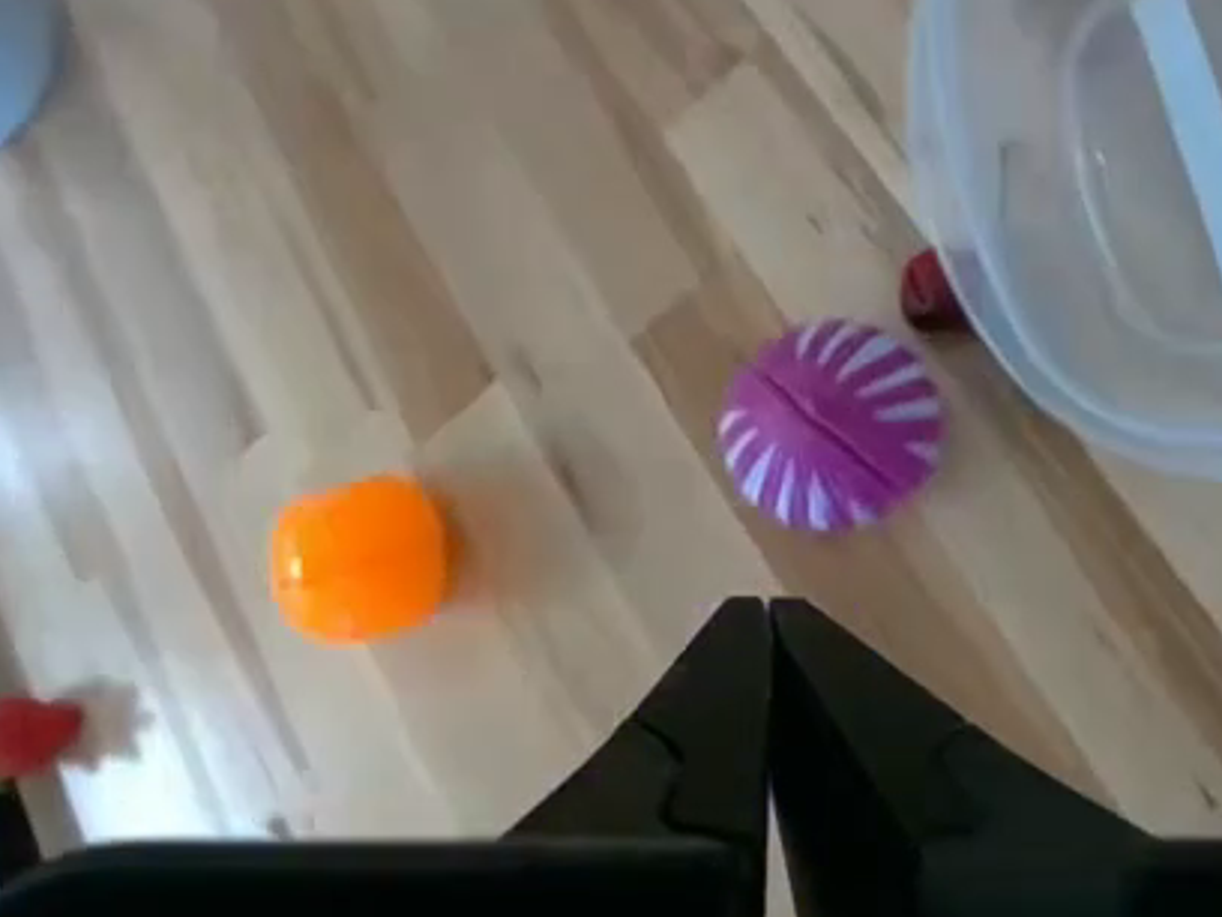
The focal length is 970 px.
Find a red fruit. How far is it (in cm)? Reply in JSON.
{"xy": [22, 726], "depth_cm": 36.6}
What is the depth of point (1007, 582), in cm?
25.2
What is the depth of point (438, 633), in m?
0.32
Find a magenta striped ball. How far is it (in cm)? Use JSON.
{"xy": [837, 412], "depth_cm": 23.7}
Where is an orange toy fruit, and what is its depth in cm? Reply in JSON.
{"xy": [363, 531], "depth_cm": 28.6}
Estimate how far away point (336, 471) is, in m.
0.34
